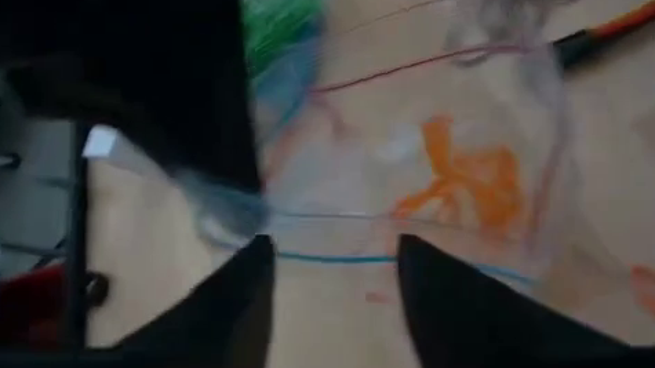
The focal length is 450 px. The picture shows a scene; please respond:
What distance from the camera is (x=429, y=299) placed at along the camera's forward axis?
87 mm

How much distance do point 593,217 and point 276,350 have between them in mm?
218

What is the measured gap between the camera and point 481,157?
0.274 meters

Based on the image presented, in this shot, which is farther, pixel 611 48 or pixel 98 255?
pixel 98 255

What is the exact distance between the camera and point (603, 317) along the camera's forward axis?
0.215m

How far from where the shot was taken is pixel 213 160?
5.31 inches

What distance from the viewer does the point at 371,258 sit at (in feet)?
0.976

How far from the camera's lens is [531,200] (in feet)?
0.821

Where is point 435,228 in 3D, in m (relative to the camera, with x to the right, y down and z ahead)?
(0.065, 0.027, 0.278)

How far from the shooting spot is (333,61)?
0.379m

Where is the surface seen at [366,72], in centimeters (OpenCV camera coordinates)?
(3.0, -8.8, 35.2)

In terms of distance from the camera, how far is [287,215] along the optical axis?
355 millimetres

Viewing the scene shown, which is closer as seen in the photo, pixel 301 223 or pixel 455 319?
pixel 455 319

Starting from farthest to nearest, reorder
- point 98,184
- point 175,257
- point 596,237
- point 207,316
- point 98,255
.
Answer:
1. point 98,184
2. point 98,255
3. point 175,257
4. point 596,237
5. point 207,316

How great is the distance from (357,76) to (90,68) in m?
0.265

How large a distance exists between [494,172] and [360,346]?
0.134 m

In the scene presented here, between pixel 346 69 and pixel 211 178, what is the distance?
253 millimetres

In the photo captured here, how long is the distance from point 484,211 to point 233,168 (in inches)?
6.85

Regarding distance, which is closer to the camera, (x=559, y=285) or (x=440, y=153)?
(x=559, y=285)

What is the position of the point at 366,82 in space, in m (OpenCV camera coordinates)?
(0.029, -0.080, 0.349)

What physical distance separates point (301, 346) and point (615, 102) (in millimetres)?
239

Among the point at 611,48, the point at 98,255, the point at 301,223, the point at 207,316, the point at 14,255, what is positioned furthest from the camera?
the point at 14,255

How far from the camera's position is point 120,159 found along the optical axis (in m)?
0.435
